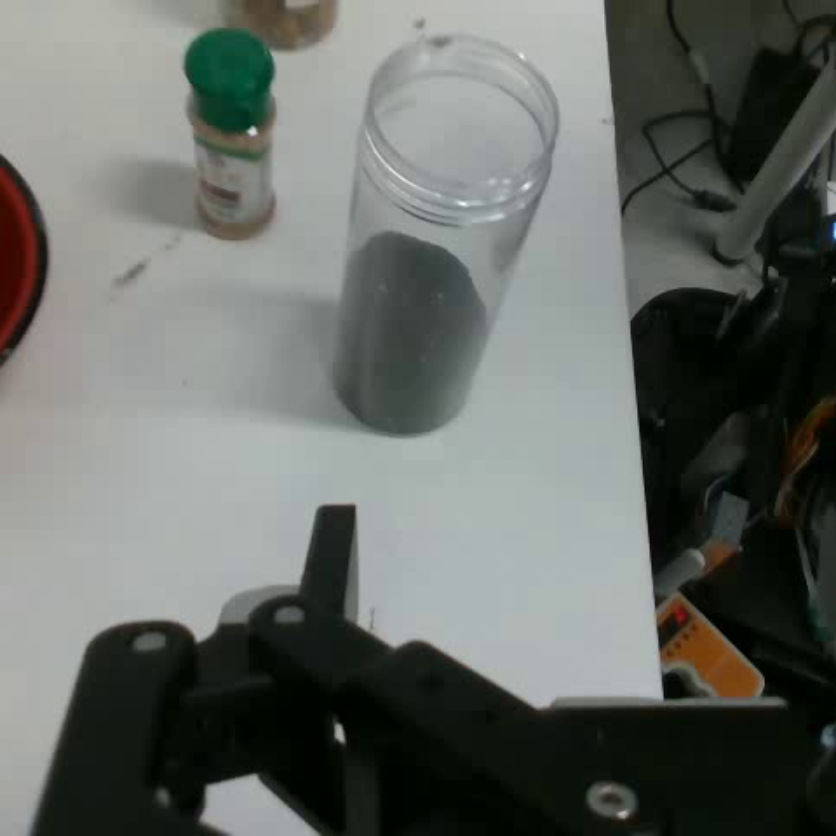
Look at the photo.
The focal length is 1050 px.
Input: Suppose the frame gets spun around a half turn. Would the small green-capped spice bottle at column 229, row 65 then be to the left or right of the jar at column 460, row 122?
Output: right
Input: If a cursor moved straight across the picture from right to left, would it pass the small green-capped spice bottle at column 229, row 65 before the jar at column 460, row 122?
Output: no
